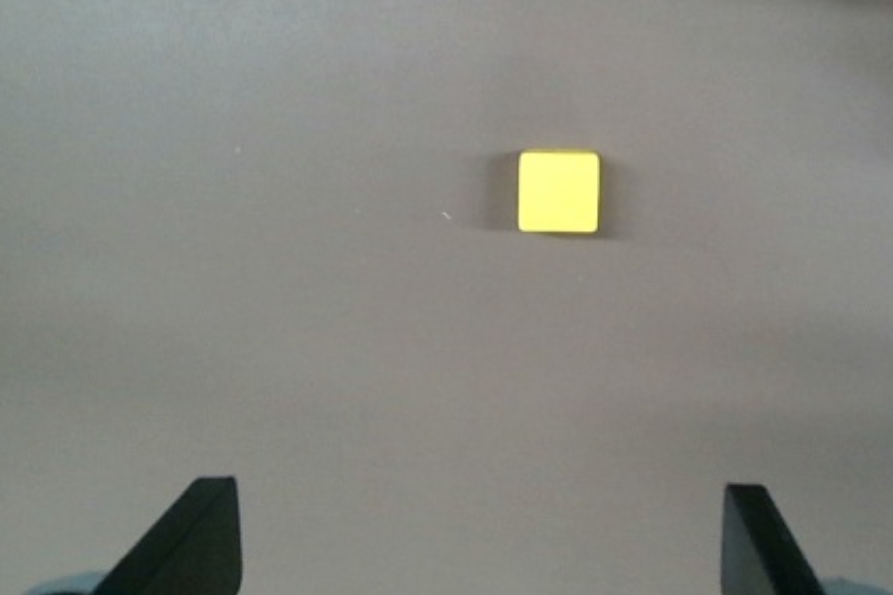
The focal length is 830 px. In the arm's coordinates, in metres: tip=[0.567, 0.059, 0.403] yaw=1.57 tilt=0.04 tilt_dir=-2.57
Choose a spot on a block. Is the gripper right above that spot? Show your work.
Block: at (560, 179)
Spot straight below the gripper: (534, 242)
Gap right in the picture ≈ 0.018 m
Gap up in the picture ≈ 0.046 m
Picture right, in the arm's axes = (cos(yaw), sin(yaw)) = (cos(1.57), sin(1.57)) = (0.001, 1.000)
Picture up, in the arm's axes = (-sin(yaw), cos(yaw)) = (-1.000, 0.001)
Move = gap right × picture right + gap up × picture up = 0.018 × (0.001, 1.000) + 0.046 × (-1.000, 0.001) = (-0.046, 0.018) m
New position = tip + move = (0.567, 0.059) + (-0.046, 0.018) = (0.521, 0.077) m
Distance to move = √((-0.046)² + 0.018²) = 0.049 m
Lined up (within 0.02 m)? 0.049 ≥ 0.02, so no
